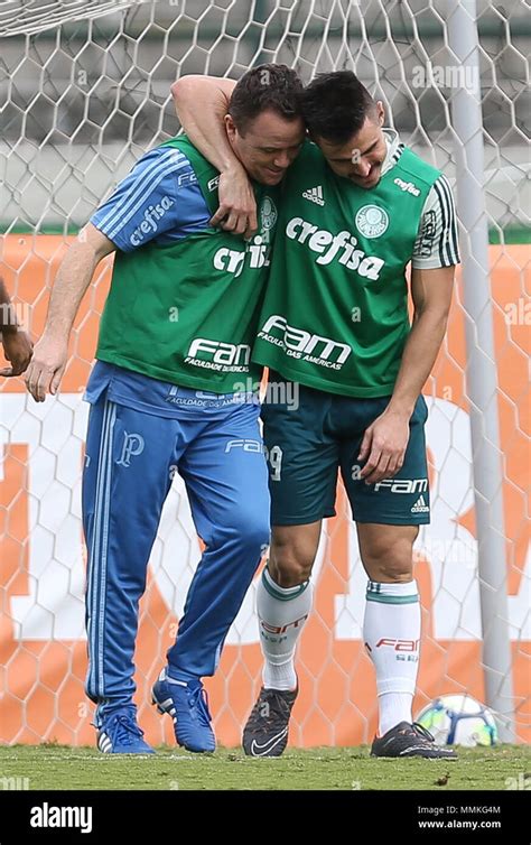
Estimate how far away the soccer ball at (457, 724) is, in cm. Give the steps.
Edges: (416, 720), (495, 720)
Real span ≈ 19.5 cm
Span in pixels = 495 - 416 = 79 px
Focal length ≈ 2940 px
Depth = focal length * real span / span in pixels = 2940 * 19.5 / 79 = 725.7 cm
